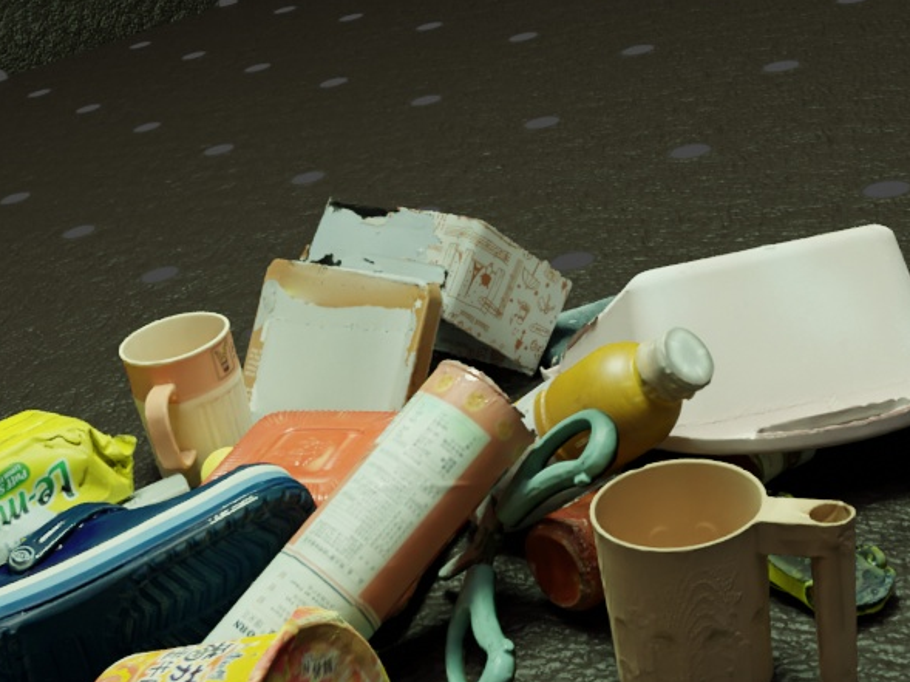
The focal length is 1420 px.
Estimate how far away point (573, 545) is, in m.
0.799
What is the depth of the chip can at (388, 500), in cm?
76.7
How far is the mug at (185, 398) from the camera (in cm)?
103.3
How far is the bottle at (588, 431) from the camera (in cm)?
82.8
